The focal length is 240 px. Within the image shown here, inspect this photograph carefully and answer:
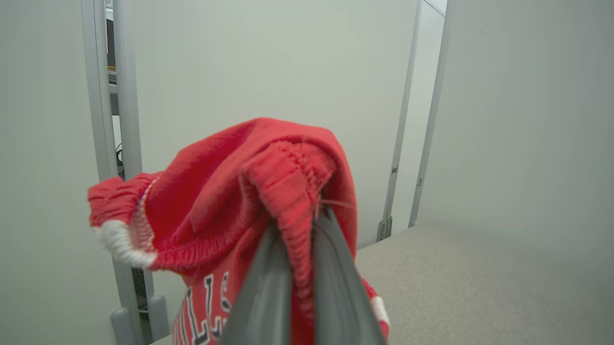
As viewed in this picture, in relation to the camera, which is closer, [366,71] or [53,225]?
[53,225]

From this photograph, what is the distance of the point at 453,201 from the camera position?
3.109 feet

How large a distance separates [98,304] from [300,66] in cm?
77.6

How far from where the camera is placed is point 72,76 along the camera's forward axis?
1.311 ft

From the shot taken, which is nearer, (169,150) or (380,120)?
(169,150)

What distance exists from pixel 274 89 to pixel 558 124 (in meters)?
0.880

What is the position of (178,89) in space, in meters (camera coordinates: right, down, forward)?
(-0.277, -0.178, 0.505)

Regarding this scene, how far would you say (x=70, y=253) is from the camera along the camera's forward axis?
456 mm

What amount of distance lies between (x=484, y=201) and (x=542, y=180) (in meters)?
0.186

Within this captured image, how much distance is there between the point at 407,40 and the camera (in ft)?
3.054

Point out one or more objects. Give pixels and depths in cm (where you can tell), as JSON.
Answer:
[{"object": "seat", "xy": [479, 287], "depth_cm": 51.5}, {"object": "jersey", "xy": [230, 192]}]

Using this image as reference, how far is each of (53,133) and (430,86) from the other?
3.777 feet

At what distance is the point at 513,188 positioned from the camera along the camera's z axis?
0.793m

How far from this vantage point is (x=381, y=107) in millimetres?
942

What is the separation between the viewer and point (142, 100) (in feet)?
1.555

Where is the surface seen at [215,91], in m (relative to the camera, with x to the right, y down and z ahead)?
(-0.212, -0.187, 0.552)

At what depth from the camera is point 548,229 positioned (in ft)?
2.419

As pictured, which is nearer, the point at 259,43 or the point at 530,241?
the point at 259,43
